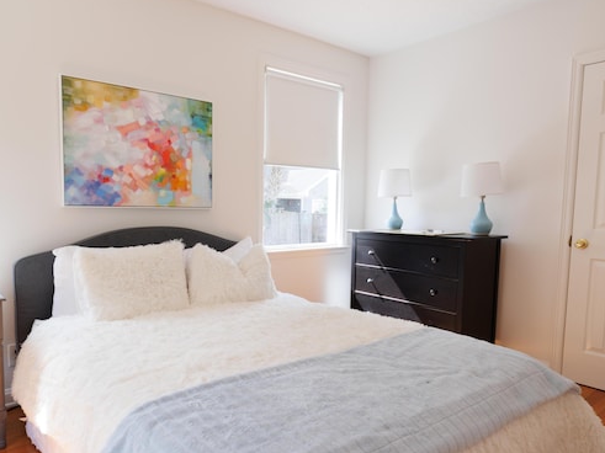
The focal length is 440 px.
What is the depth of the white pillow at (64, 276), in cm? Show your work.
Edges: (64, 246), (65, 315)
True size: about 38.2 cm
Size in pixels = sqrt((65 - 64)^2 + (315 - 246)^2) = 69 px
Depth = focal length * true size / size in pixels = 440 * 38.2 / 69 = 243.6 cm
